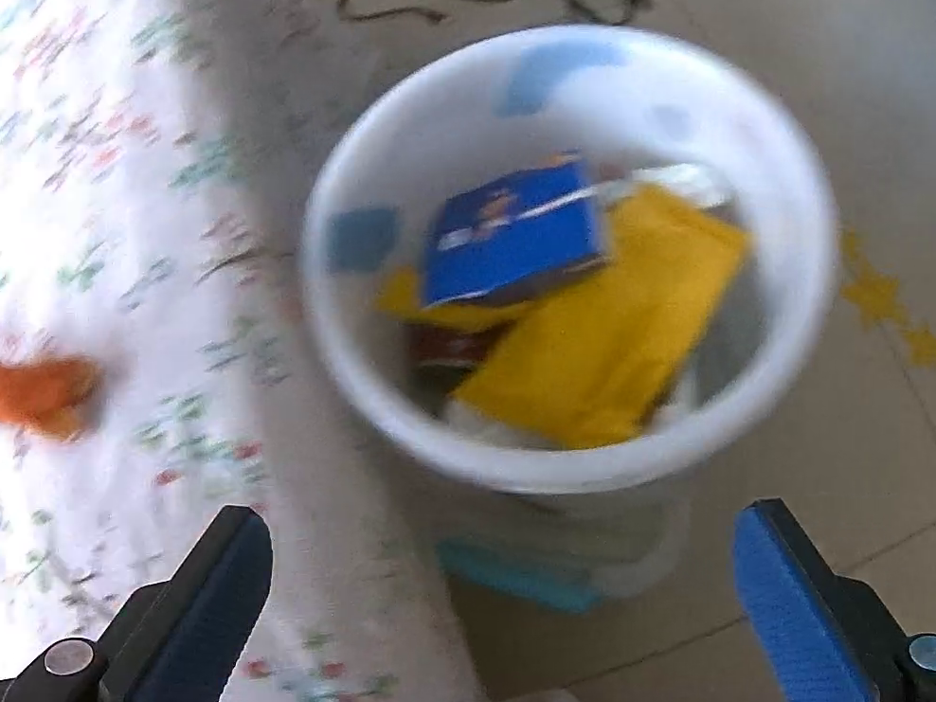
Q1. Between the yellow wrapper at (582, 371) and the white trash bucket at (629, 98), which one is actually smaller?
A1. yellow wrapper

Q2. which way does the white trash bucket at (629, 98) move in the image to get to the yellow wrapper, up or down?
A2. down

